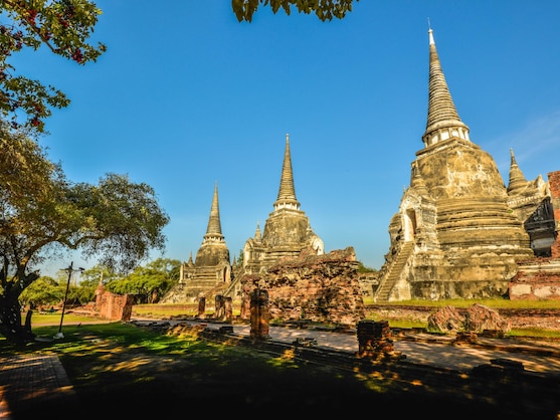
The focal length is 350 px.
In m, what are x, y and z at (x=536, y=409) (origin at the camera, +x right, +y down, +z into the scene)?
(3.32, 2.58, 4.48)

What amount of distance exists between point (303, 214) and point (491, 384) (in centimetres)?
3046

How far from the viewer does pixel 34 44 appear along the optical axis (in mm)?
5657

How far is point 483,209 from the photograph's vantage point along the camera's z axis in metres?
20.1

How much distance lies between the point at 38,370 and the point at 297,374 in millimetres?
5358

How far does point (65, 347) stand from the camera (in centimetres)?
1061

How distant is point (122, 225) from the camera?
12654mm

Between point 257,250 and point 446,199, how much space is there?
18368 millimetres

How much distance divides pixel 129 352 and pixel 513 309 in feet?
39.5

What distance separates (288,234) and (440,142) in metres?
15.9

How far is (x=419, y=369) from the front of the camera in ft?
20.1

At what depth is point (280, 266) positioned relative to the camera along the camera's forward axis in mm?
18815

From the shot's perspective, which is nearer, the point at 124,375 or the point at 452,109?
the point at 124,375

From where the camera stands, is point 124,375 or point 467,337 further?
point 467,337

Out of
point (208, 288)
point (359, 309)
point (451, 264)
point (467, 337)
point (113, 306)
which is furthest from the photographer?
point (208, 288)

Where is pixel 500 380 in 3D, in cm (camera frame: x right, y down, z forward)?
(333, 258, 526)

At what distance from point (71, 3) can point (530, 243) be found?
2274 centimetres

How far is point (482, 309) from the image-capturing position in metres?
11.3

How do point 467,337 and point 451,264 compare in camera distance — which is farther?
point 451,264

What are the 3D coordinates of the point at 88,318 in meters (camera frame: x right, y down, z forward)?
(-14.74, 8.34, 27.30)

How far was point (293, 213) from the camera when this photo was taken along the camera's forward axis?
115 feet

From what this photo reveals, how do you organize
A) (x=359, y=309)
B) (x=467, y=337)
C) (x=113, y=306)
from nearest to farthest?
(x=467, y=337), (x=359, y=309), (x=113, y=306)

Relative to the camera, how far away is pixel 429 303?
15342 millimetres
